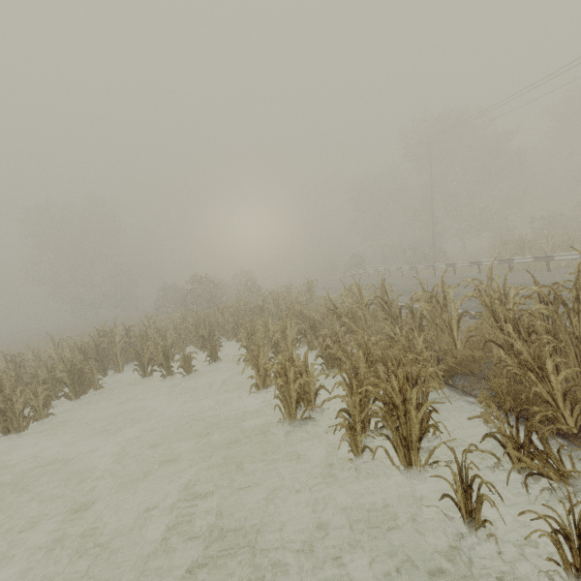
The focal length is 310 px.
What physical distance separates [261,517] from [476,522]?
2789mm

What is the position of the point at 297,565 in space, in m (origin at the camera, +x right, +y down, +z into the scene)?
(0.09, 3.23, 3.56)

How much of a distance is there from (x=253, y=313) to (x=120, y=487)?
10.9 m

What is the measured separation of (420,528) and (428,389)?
1708mm

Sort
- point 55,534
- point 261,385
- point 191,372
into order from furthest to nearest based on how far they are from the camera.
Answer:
point 191,372, point 261,385, point 55,534

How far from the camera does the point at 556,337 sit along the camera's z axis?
4.26 m

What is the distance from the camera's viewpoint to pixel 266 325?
11.4m

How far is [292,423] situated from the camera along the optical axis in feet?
19.0

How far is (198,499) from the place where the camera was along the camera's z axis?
5.00 meters

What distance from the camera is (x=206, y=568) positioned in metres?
3.73

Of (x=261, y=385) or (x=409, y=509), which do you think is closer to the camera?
(x=409, y=509)

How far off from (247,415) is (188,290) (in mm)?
23335

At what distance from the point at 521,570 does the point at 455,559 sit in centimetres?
59

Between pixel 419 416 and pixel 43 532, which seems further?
pixel 43 532

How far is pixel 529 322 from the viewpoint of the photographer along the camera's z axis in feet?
13.5

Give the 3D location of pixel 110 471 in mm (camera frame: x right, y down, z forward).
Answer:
(-3743, 3779, 6343)

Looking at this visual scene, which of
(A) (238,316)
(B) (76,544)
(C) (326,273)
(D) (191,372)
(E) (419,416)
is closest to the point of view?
(E) (419,416)

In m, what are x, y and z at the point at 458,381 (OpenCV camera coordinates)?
(3.26, 1.77, 5.99)

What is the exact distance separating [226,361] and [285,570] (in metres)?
9.50

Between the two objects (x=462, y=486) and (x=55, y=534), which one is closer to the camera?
(x=462, y=486)

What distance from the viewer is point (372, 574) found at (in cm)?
330

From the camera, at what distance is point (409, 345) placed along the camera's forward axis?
6.66 metres
